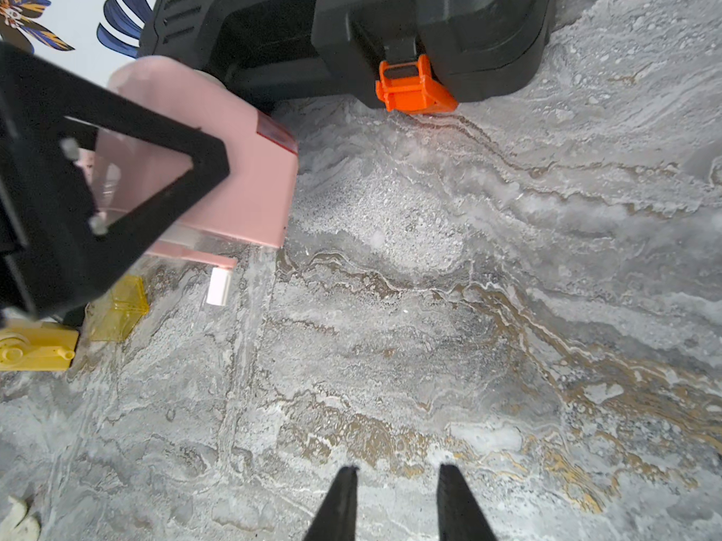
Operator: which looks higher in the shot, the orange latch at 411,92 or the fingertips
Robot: The orange latch at 411,92.
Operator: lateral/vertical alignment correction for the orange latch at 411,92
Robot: Right by 4 mm and up by 87 mm.
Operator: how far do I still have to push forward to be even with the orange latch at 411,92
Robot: Approximately 180 mm.
